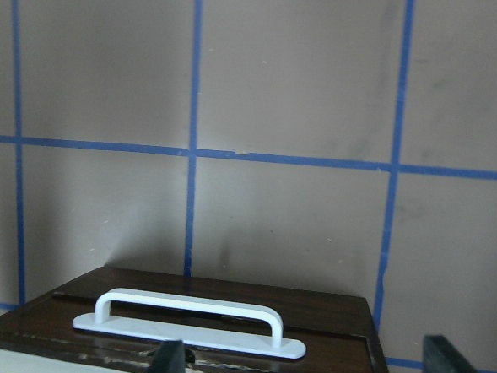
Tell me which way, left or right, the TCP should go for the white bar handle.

Left

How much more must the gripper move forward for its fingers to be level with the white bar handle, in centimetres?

Approximately 17.0 cm

